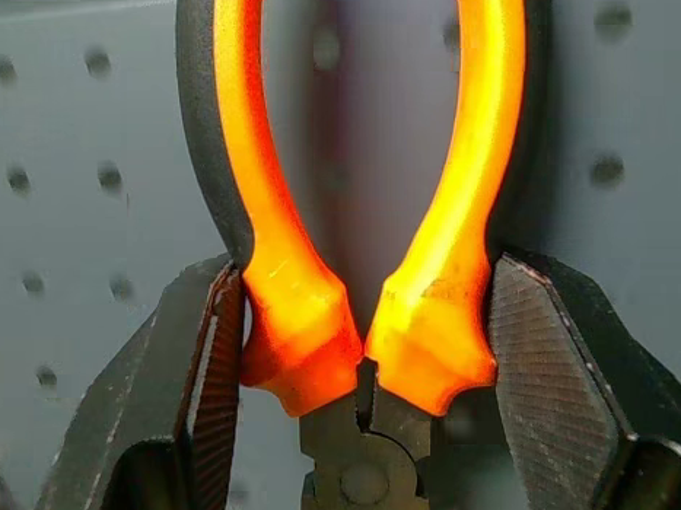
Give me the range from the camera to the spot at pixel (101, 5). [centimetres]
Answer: roughly 10.9 cm
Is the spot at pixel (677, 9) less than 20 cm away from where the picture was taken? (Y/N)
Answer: Y
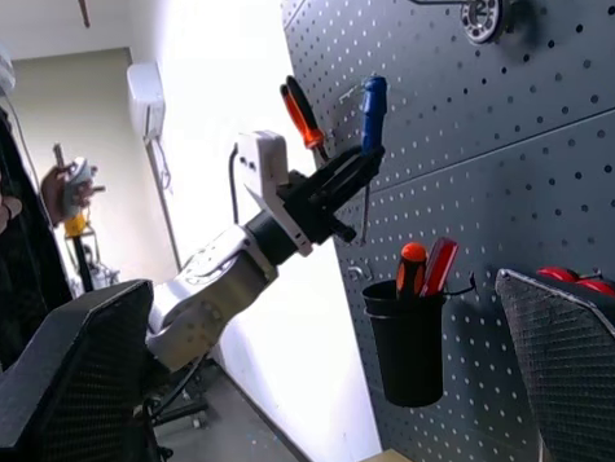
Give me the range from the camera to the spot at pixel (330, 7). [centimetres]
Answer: roughly 67.1 cm
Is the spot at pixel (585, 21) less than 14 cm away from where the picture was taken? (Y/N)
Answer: N
